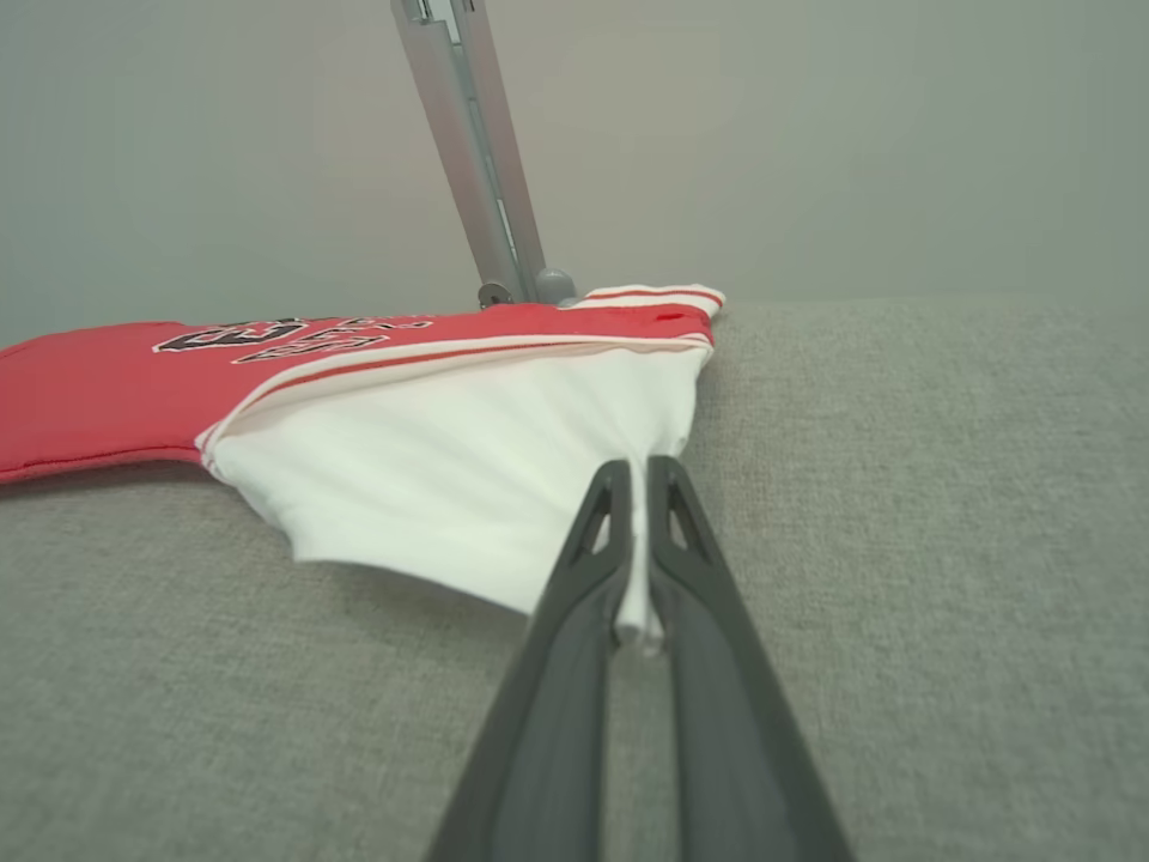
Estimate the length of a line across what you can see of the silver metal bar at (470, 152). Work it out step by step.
True size ≈ 7.4 cm
Endpoints: (441, 162), (515, 139)
Size in pixels = √((515 - 441)² + (162 - 139)²) = 77 px
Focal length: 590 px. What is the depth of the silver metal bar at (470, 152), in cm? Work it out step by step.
Distance from the camera = focal length · true size / size in pixels = 590 · 7.4 / 77 = 56.7 cm
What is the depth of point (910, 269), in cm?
53.0
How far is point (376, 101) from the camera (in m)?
0.516
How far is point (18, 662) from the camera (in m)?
0.152
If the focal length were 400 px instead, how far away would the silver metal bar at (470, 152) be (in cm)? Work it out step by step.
Distance from the camera = focal length · true size / size in pixels = 400 · 7.4 / 77 = 38.4 cm
